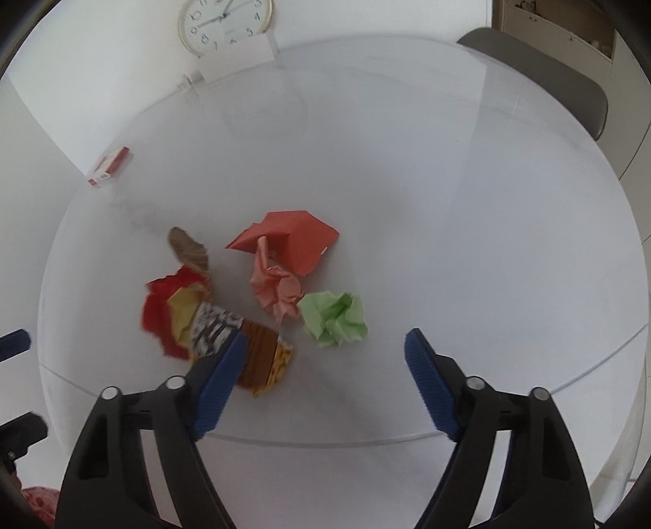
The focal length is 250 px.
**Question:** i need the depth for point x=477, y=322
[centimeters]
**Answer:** about 15.1 centimeters

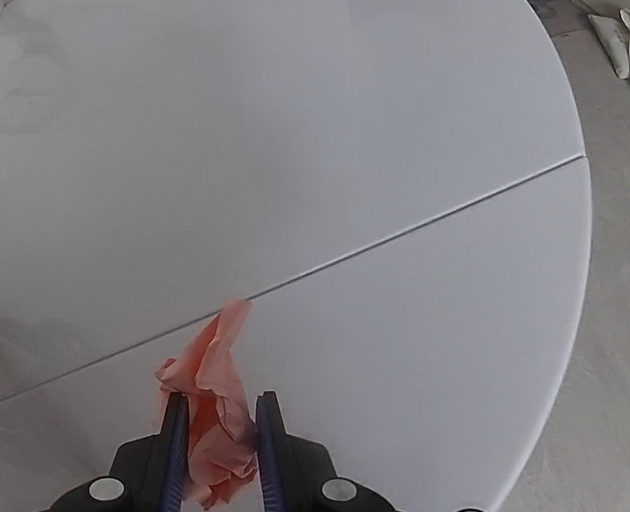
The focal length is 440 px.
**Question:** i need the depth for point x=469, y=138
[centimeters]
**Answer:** about 23.9 centimeters

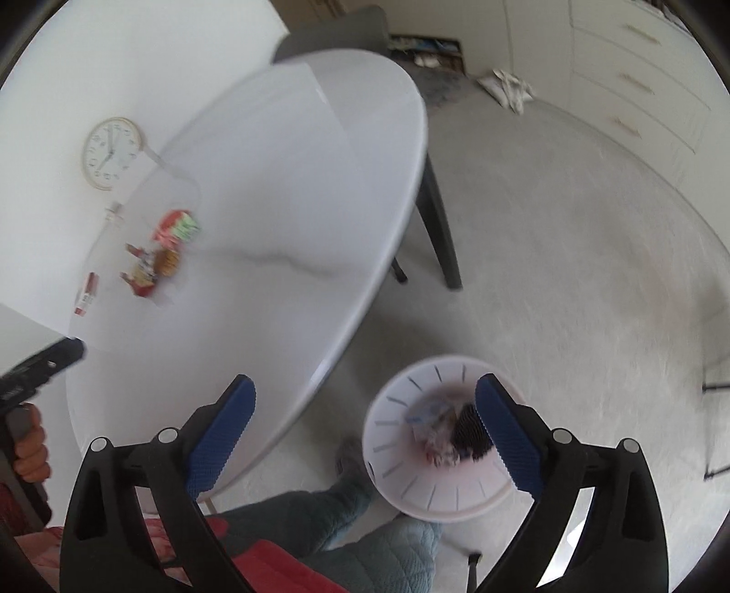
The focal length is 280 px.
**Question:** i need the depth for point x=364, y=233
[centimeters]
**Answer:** about 24.9 centimeters

